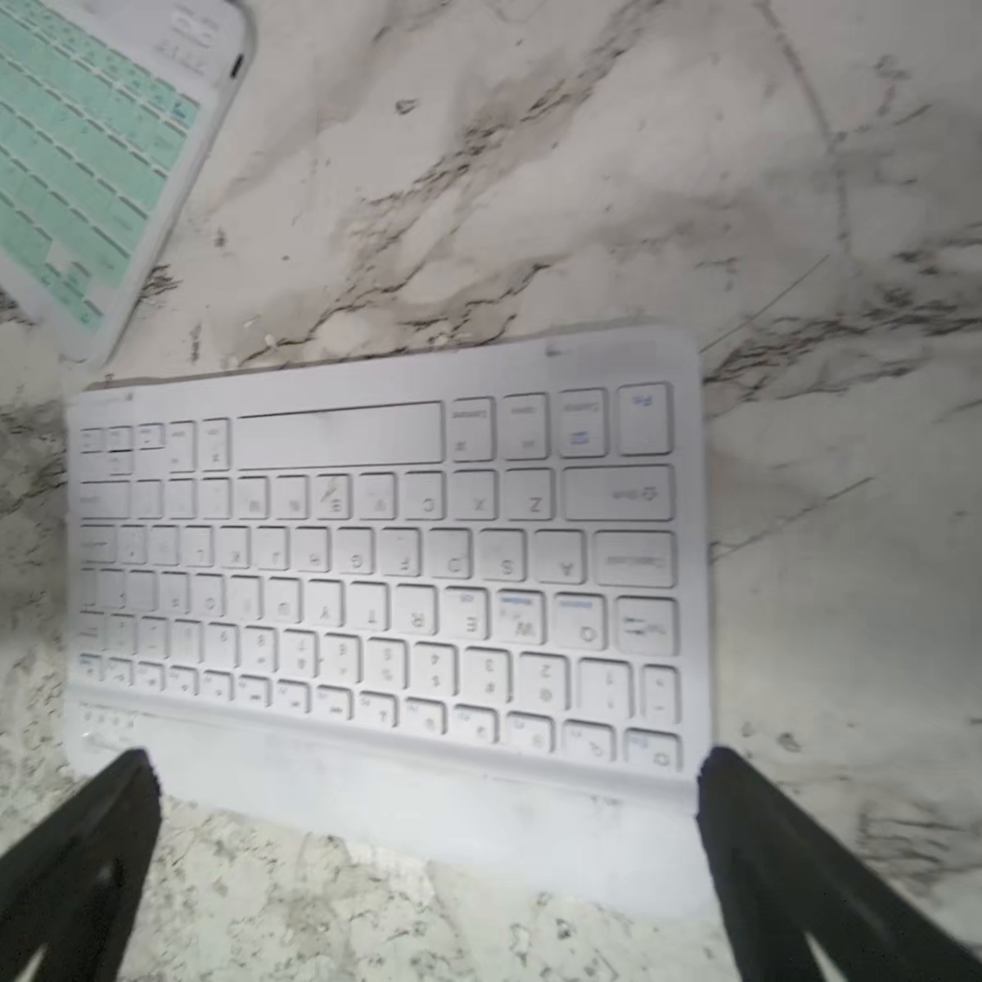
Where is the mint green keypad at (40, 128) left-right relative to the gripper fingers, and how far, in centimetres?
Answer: left 19.5cm
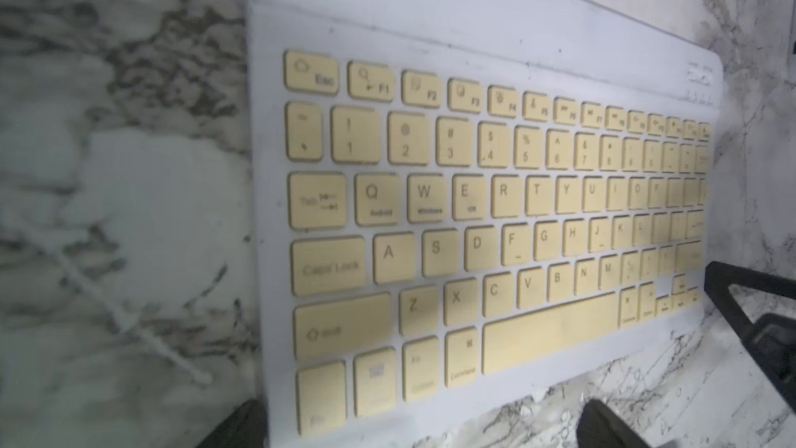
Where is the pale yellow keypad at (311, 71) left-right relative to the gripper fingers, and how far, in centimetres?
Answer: left 2.7cm
